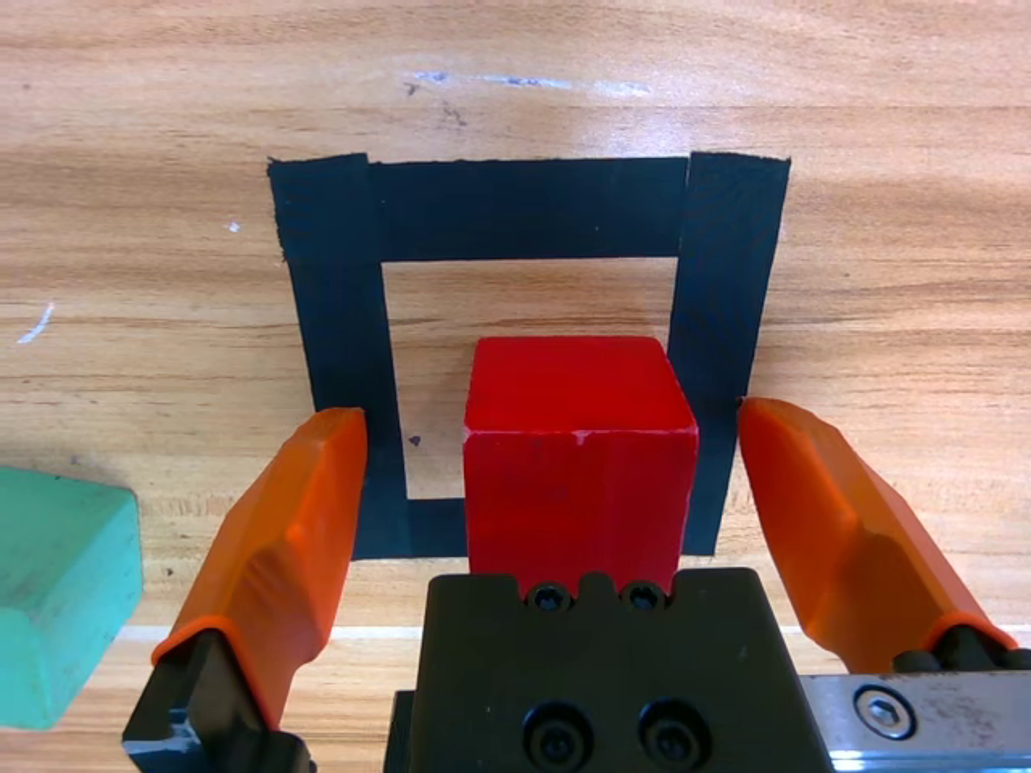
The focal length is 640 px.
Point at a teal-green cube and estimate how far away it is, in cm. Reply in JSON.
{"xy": [57, 590], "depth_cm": 13.5}
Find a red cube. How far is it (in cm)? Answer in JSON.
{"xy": [577, 456], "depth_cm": 10.5}
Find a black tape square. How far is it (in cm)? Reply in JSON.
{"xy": [532, 210], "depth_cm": 12.8}
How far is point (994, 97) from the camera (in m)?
0.118
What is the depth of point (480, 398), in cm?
11.3
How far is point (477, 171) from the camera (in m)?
0.125
